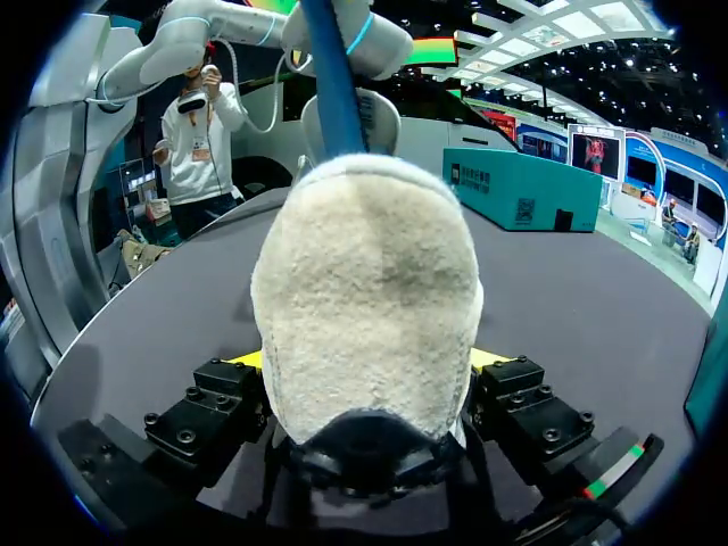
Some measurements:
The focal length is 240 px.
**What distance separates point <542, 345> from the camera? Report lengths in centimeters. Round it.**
Around 14 centimeters.

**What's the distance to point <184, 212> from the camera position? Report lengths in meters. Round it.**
0.98 meters from the camera.

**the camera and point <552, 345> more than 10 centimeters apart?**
Yes

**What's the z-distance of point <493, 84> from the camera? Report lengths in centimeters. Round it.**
Roughly 356 centimeters.

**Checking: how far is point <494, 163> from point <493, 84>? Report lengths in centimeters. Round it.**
532 centimeters

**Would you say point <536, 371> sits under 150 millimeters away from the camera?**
Yes

